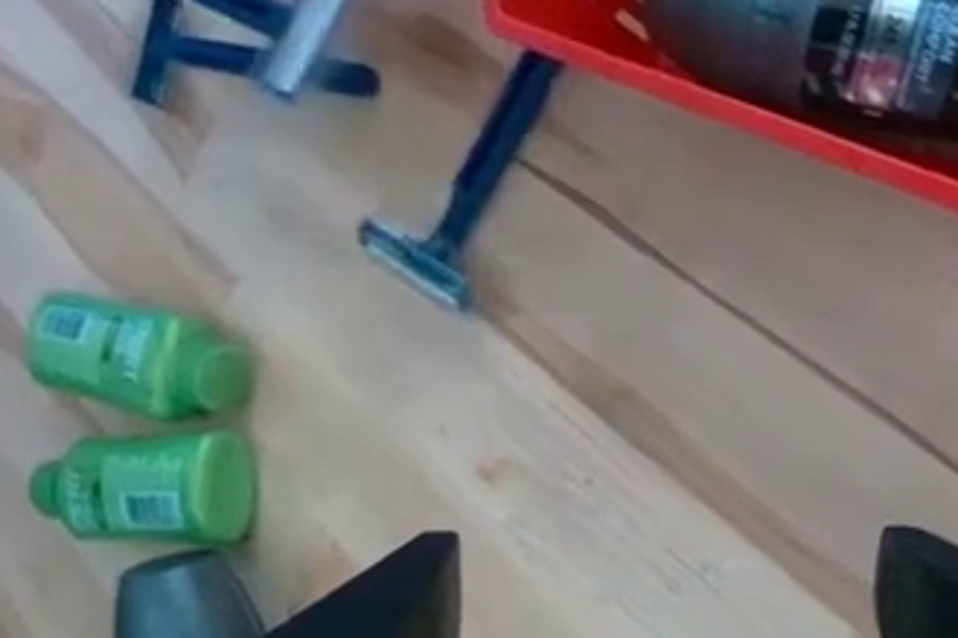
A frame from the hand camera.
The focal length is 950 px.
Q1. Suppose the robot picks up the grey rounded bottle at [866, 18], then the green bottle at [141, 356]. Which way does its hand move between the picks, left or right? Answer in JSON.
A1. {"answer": "left"}

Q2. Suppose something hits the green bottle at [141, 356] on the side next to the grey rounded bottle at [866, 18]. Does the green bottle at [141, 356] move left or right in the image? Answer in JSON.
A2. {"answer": "left"}

